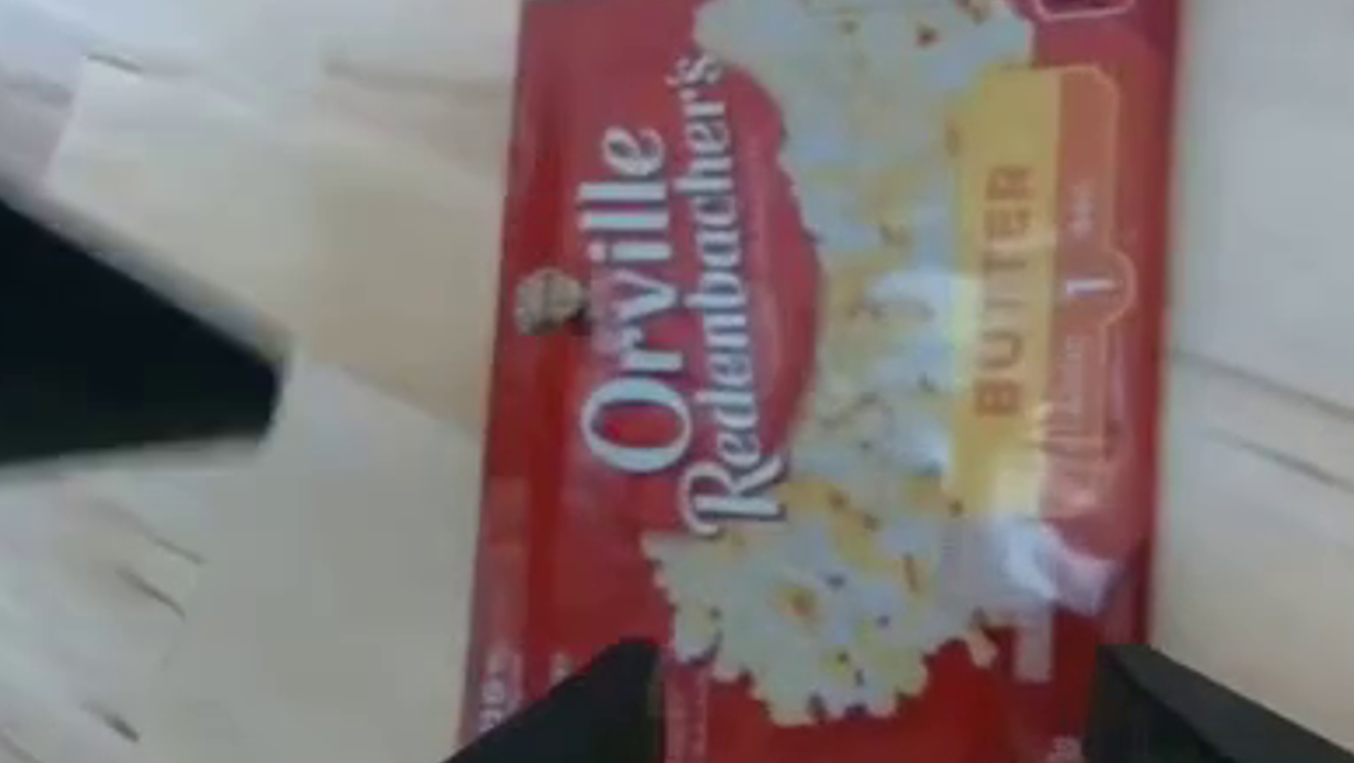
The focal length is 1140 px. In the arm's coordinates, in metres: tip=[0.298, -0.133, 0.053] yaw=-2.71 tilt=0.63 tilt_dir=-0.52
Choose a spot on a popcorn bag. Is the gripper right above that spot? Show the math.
Popcorn bag: at (725, 250)
Going straight down, the gripper lands at: (946, 681)
Error right in the image ≈ -0.027 m
Error up in the image ≈ 0.056 m
Image right, in the arm's axes = (cos(yaw), sin(yaw)) = (cos(-2.71), sin(-2.71)) = (-0.908, -0.418)
Image up, in the arm's axes = (-sin(yaw), cos(yaw)) = (0.418, -0.908)
Move = error right × image right + error up × image up = -0.027 × (-0.908, -0.418) + 0.056 × (0.418, -0.908) = (0.048, -0.040) m
New position = tip + move = (0.298, -0.133) + (0.048, -0.040) = (0.346, -0.173) m
Distance to move = √(0.048² + (-0.040)²) = 0.062 m
Lined up (within 0.02 m)? 0.062 ≥ 0.02, so no
